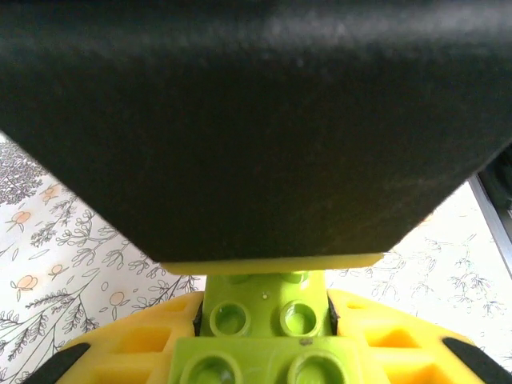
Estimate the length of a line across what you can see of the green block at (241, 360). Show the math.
Actual span ≈ 3.3 cm
Opposite edges: (172, 360), (358, 360)
Apparent span = 358 - 172 = 186 px
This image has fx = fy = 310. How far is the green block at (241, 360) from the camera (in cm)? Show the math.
Distance from the camera = focal length · actual span / apparent span = 310 · 3.3 / 186 = 5.5 cm
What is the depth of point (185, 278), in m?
0.20
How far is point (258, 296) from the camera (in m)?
0.07
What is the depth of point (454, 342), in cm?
6.1
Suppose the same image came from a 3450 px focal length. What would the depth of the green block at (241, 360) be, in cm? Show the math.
Distance from the camera = focal length · actual span / apparent span = 3450 · 3.3 / 186 = 61.2 cm
